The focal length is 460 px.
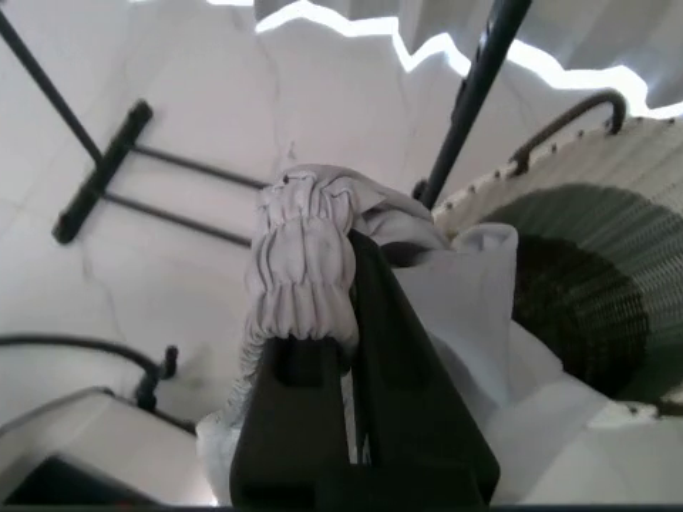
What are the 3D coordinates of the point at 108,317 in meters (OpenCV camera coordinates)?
(-0.487, 0.130, 0.921)

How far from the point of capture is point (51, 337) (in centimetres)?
89.6

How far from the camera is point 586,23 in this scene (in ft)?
3.668

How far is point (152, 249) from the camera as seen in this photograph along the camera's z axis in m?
0.990

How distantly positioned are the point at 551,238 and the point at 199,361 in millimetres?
693

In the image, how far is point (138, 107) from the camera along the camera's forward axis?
1.099 m

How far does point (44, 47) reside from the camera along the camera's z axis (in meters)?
1.214

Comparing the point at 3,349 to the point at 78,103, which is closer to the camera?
the point at 3,349

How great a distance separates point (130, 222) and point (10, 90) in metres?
0.568

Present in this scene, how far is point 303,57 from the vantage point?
48.96 inches

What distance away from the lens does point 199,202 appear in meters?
1.044

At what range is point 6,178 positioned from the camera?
3.402ft

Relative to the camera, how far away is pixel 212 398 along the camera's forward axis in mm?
869

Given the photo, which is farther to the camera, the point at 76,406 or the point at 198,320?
the point at 198,320

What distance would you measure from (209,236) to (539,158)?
691 millimetres

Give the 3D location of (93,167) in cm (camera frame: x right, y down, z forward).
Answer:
(-60.4, -21.7, 106.3)

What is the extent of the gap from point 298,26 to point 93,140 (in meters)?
0.657

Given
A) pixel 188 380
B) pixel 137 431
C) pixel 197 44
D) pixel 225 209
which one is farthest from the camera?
pixel 197 44

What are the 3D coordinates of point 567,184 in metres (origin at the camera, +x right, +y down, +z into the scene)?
(0.329, -0.106, 0.709)

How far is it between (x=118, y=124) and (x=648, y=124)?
1093 mm

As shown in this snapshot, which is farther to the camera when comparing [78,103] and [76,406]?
[78,103]

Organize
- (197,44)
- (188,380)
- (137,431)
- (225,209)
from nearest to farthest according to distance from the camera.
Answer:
(137,431), (188,380), (225,209), (197,44)

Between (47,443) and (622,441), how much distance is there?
0.977 meters
